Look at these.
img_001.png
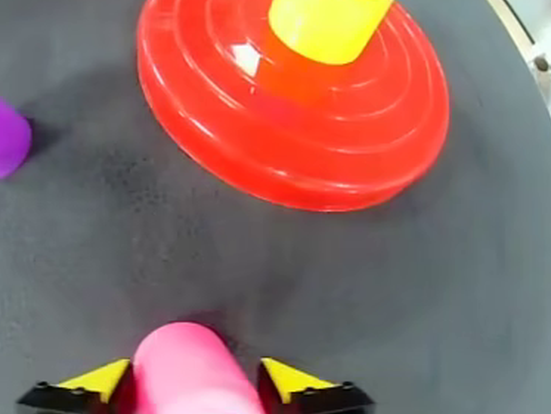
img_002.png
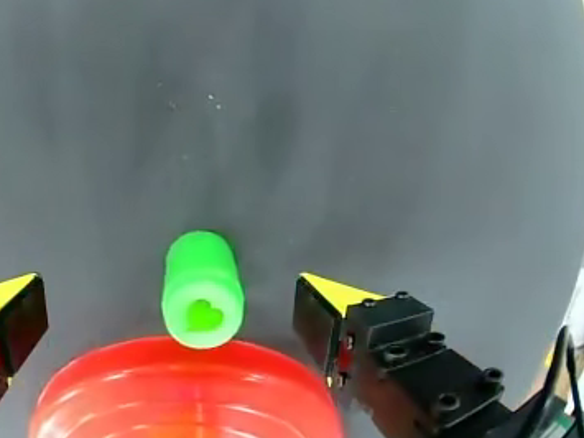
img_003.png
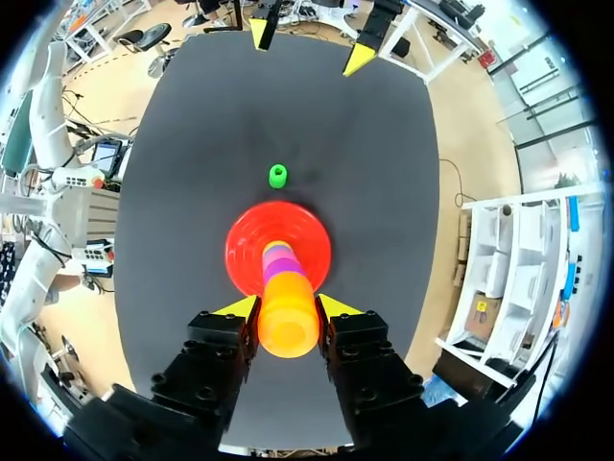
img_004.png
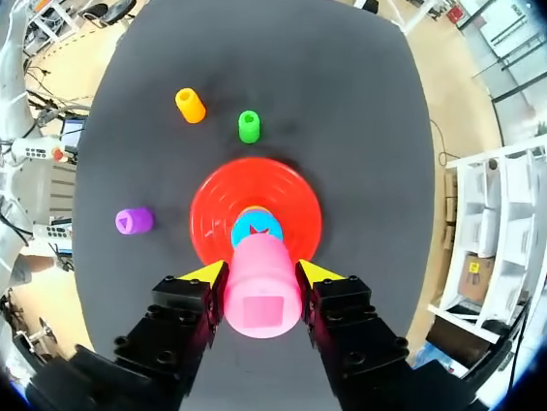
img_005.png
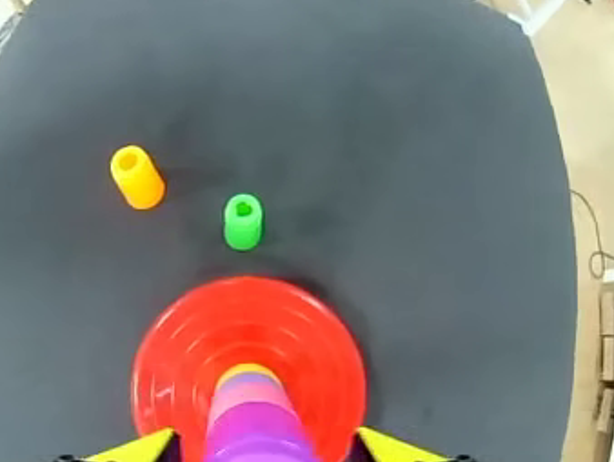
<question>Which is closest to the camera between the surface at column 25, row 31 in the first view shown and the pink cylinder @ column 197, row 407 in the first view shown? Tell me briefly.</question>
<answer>The closer one is the pink cylinder @ column 197, row 407 in the first view shown.</answer>
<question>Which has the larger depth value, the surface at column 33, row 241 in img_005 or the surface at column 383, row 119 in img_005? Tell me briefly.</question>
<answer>I think the surface at column 383, row 119 in img_005.</answer>
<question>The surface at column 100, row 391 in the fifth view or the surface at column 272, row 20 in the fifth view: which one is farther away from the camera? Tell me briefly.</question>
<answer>It would be the surface at column 272, row 20 in the fifth view.</answer>
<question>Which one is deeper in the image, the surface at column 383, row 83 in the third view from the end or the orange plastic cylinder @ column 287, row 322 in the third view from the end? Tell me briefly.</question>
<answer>Probably the surface at column 383, row 83 in the third view from the end.</answer>
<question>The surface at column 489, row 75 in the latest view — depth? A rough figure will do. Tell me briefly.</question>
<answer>I'd estimate 0.41 metres.</answer>
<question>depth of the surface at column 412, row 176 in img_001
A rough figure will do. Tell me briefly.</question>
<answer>It's 0.13 metres away.</answer>
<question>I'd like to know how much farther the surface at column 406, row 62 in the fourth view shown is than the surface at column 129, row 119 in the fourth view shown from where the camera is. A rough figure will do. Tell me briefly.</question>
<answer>The surface at column 406, row 62 in the fourth view shown sits 0.05 metres further back.</answer>
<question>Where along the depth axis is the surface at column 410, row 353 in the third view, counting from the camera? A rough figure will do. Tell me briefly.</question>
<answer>I'd say 1.13 metres.</answer>
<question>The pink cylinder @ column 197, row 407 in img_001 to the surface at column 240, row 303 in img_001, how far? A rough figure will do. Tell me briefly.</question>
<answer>approx 0.06 metres</answer>
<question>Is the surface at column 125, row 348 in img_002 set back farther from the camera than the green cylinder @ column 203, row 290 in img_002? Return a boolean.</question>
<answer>true</answer>
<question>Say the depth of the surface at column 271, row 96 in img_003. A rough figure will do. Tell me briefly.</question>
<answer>Depth: 0.34 metres.</answer>
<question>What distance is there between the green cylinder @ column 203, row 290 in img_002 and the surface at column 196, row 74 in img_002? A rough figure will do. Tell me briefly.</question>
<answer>Straight line: 0.09 metres.</answer>
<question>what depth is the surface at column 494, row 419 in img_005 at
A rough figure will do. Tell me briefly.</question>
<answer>It's 0.29 metres away.</answer>
